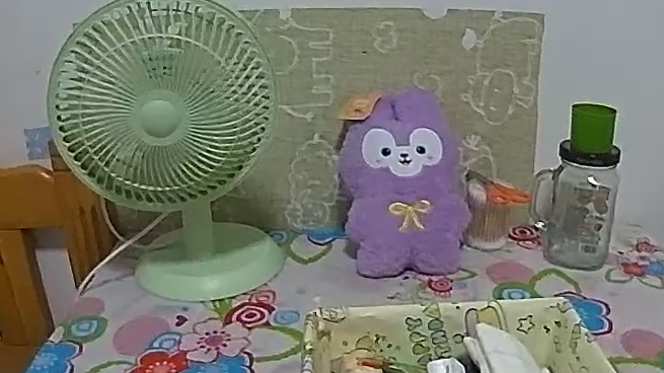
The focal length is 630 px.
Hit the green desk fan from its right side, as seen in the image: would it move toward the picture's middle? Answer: no
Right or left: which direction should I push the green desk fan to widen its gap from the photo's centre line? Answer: left
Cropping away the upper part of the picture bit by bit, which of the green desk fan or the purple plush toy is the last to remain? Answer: the purple plush toy
